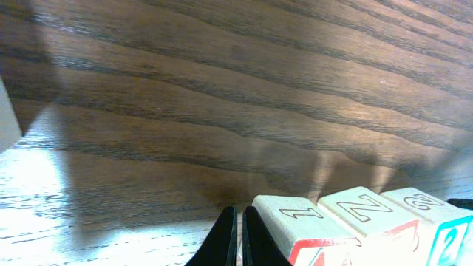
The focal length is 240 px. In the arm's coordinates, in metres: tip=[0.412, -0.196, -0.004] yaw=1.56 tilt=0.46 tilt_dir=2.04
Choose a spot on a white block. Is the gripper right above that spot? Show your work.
White block: pixel (378, 221)
Spot straight below the gripper: (230, 211)
Gap right in the image ~ 0.056 m
Gap up in the image ~ -0.003 m
Image right, in the arm's axes = (cos(yaw), sin(yaw)) = (cos(1.56), sin(1.56)) = (0.011, 1.000)
Image up, in the arm's axes = (-sin(yaw), cos(yaw)) = (-1.000, 0.011)
Move = gap right * image right + gap up * image up = 0.056 * (0.011, 1.000) + (-0.003) * (-1.000, 0.011) = (0.004, 0.056) m
Goal = tip + move = (0.412, -0.196) + (0.004, 0.056) = (0.416, -0.140) m
Length of the move = sqrt(0.004**2 + 0.056**2) = 0.056 m
Lined up (within 0.02 m)? 0.056 >= 0.02, so no
